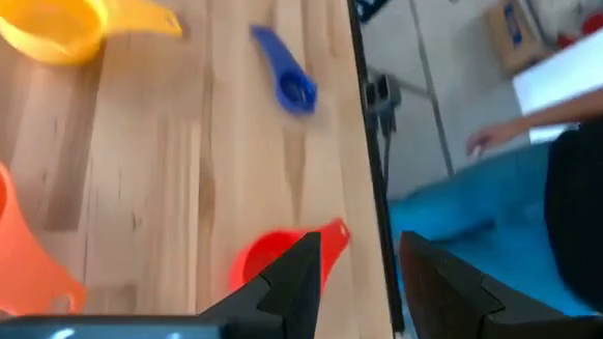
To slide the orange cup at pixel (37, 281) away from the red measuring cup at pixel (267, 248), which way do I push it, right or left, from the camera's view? left
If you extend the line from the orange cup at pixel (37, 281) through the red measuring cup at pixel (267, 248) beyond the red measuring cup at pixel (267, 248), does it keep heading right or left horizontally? right
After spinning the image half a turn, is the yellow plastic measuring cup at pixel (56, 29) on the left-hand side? no
